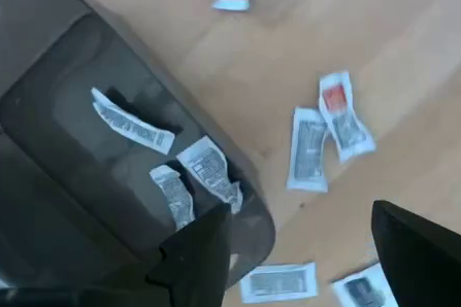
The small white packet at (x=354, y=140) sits 14.7 cm from the gripper's fingertips.
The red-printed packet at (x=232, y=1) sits 16.6 cm from the gripper's fingertips.
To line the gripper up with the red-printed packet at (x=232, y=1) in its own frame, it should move 3.5 cm left and 7.6 cm up.
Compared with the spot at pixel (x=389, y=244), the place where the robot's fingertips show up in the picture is higher.
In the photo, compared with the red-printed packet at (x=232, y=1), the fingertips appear lower.
